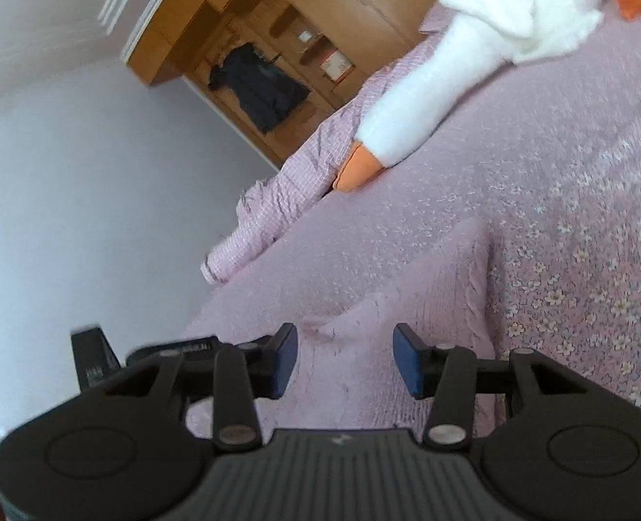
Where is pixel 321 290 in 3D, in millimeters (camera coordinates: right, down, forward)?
(1, 41, 488)

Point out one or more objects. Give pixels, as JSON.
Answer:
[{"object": "fuzzy pink cloth", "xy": [439, 284]}]

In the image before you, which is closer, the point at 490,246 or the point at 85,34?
the point at 490,246

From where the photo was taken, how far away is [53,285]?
5.773 feet

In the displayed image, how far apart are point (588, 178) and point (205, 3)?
333.4 cm

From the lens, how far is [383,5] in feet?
6.741

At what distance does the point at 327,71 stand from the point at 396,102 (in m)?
2.356

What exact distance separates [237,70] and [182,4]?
0.882 m

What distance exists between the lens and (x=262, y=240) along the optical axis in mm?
1067

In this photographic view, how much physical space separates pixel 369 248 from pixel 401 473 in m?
0.426

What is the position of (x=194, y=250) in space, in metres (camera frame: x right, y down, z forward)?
(-0.961, -0.070, 2.633)

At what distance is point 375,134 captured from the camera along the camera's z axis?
2.117 ft

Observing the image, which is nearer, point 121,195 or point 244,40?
point 121,195

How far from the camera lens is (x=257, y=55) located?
303.7cm

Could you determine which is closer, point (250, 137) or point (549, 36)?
point (549, 36)

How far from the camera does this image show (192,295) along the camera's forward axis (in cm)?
245.8

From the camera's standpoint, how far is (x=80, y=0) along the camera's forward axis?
1795mm

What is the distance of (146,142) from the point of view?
2.737 meters
